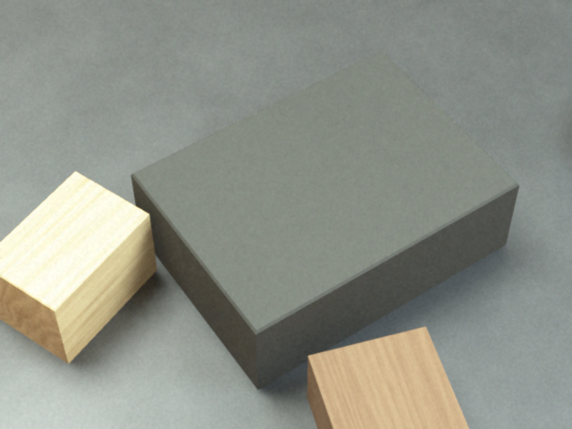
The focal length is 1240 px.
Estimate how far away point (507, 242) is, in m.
0.459
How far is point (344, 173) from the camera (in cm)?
43.3
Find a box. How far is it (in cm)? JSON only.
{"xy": [323, 214], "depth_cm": 42.2}
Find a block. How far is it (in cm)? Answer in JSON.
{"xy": [73, 265], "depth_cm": 41.2}
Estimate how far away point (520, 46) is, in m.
0.523
